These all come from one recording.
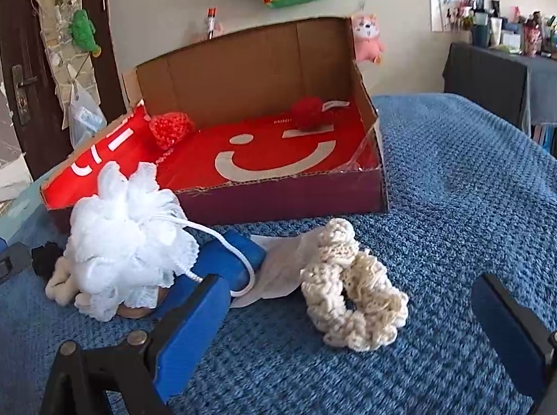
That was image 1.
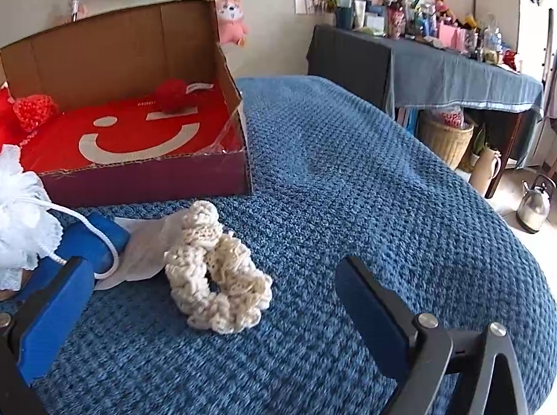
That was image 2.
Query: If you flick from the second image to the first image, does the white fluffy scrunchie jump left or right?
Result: right
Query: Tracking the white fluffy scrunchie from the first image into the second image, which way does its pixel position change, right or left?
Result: left
